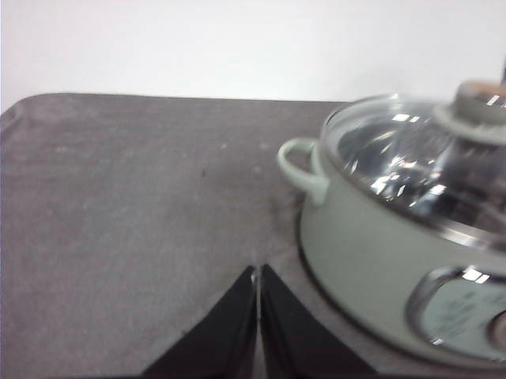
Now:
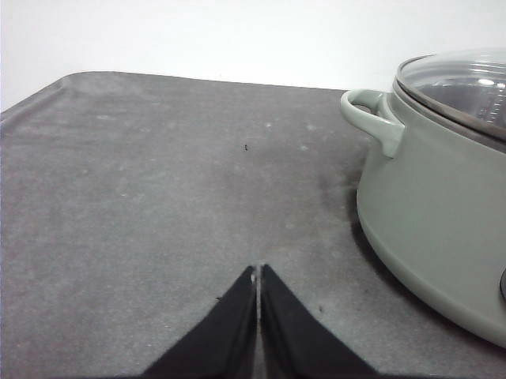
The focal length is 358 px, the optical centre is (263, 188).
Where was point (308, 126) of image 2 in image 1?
[261, 145]
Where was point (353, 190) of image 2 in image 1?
[300, 214]
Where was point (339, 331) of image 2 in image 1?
hidden
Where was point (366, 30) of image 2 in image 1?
[311, 45]
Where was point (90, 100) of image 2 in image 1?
[47, 129]
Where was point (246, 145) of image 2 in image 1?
[203, 171]
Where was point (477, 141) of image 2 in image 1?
[378, 205]
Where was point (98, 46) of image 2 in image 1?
[49, 69]
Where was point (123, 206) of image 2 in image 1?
[91, 248]
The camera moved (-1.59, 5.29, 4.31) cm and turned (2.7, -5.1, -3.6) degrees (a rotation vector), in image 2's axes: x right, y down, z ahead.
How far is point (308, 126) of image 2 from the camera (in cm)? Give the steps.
Same point in image 1: (261, 145)
Lens distortion: small
Without the rotation = (261, 145) rotated by (-2.7, 5.1, 3.6) degrees = (295, 163)
Shift in y = 163 - 126 = 37 px
Pixels from centre = 163 - 188 = -25 px
Depth = (focal length × move down - pixels from centre × move ahead) / shift = (358 × 5.29 - (-25) × 4.31) / 37 = (1893.82 - (-107.75)) / 37 = 2001.57 / 37 = 54.1 cm
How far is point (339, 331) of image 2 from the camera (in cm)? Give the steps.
Same point in image 1: hidden, so can't triangulate
Depth ≈ 24.4 cm
